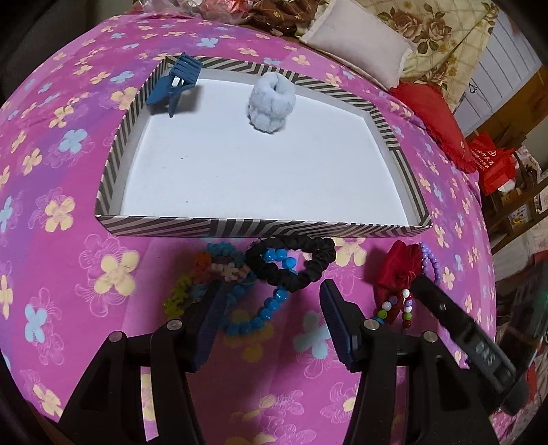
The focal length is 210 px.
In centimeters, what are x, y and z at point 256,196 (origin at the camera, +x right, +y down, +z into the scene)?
(-1.6, -2.8, 17.7)

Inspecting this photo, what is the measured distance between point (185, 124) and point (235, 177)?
83 millimetres

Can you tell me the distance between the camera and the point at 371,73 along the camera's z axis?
0.54 m

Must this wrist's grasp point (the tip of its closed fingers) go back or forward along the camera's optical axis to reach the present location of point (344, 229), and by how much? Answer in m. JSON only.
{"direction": "forward", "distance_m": 0.036}

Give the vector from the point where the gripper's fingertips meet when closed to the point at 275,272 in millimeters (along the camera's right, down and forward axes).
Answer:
(1, -5, 12)

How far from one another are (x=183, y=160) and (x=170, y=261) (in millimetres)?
89

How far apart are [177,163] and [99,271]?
11.2 cm

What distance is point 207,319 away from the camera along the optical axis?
81 millimetres

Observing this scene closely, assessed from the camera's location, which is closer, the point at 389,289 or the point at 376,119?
the point at 389,289

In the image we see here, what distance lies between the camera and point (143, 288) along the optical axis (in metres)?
0.12

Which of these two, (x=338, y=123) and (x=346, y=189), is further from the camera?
(x=338, y=123)

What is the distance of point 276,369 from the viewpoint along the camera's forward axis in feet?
0.43

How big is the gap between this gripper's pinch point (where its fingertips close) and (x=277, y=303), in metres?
0.02

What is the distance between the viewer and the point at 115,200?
122 mm

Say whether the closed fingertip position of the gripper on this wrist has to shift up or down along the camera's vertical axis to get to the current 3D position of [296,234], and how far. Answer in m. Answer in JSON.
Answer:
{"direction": "up", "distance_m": 0.031}

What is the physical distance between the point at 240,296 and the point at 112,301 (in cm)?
9.6

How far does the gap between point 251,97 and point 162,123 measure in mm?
95

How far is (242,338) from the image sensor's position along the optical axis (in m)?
0.13

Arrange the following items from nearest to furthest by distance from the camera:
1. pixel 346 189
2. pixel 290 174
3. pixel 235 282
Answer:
pixel 235 282, pixel 290 174, pixel 346 189

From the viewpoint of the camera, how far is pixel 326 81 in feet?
1.06

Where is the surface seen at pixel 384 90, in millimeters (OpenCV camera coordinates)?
(412, -520, 581)

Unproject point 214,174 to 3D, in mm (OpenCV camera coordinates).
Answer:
(-51, -47, 172)

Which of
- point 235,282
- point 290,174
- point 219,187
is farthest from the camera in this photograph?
point 290,174

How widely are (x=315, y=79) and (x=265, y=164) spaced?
0.561 feet

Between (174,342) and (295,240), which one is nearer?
(174,342)

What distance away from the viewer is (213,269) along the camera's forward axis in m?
0.14

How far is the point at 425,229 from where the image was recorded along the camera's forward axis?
206mm
